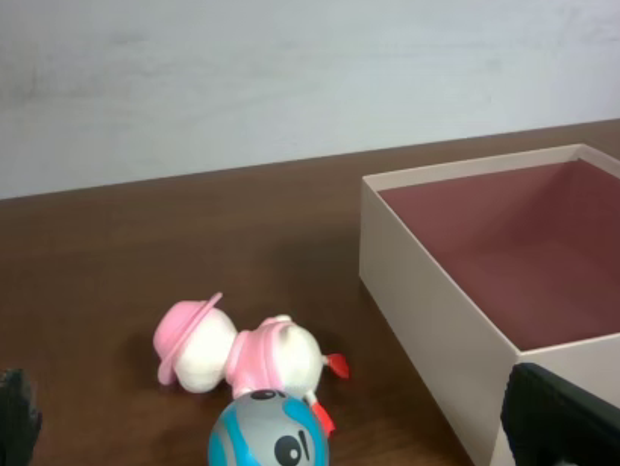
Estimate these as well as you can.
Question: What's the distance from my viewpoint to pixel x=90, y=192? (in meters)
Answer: 0.582 meters

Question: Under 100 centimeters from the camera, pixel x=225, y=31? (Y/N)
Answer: Y

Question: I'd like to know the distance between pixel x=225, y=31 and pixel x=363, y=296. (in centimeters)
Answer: 34.6 centimeters

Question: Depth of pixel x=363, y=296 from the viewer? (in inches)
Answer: 15.7 inches

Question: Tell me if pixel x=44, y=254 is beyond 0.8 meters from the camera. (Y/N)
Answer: N

